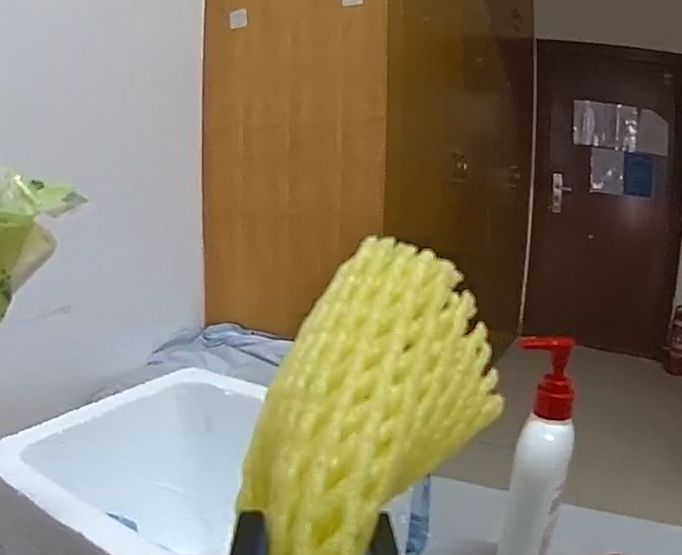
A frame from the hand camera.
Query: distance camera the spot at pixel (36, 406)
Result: It's roughly 1.21 metres from the lens.
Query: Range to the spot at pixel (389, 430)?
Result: Approximately 0.11 metres.
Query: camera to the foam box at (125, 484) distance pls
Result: 0.32 metres from the camera.
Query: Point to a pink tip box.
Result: I don't see any pink tip box in this image.
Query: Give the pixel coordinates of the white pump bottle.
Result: (535, 484)
